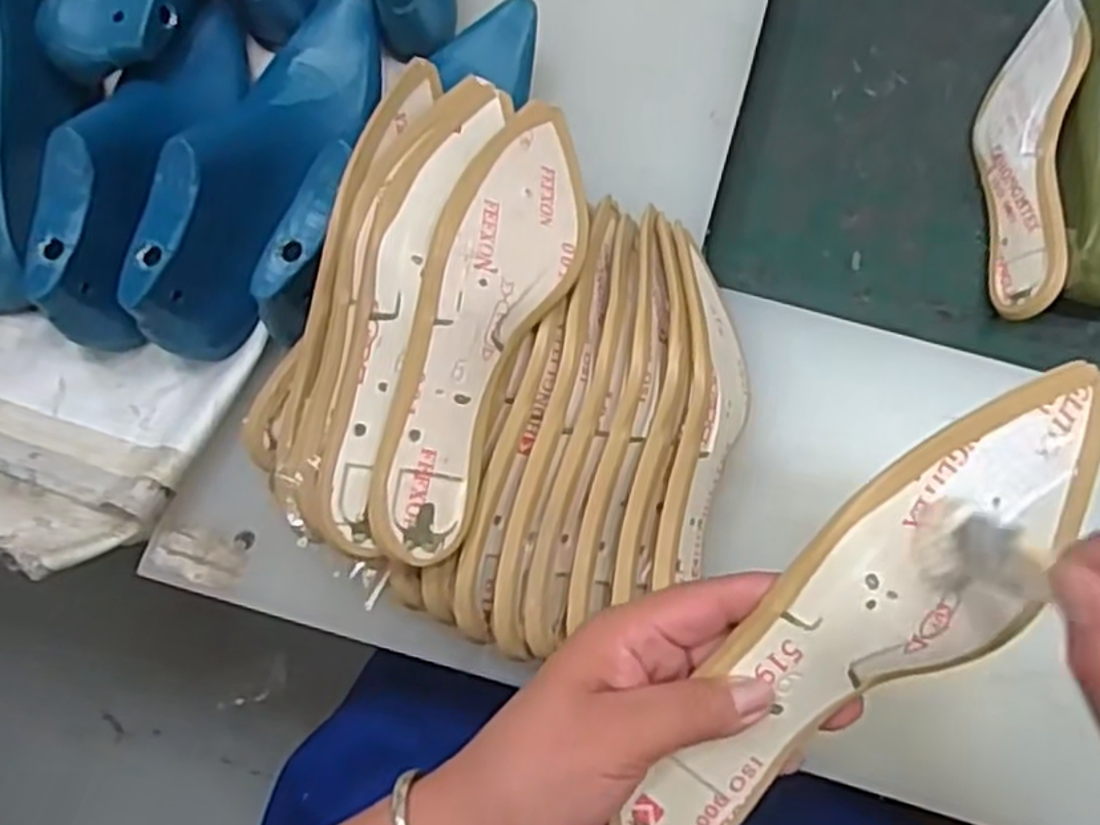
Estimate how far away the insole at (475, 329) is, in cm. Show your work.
Edges: (555, 108), (392, 559)
Real size ≈ 23.4 cm
Apparent size = √((555 - 392)² + (559 - 108)²) = 480 px
Focal length ≈ 890 px
Distance = focal length · real size / apparent size = 890 · 23.4 / 480 = 43.4 cm
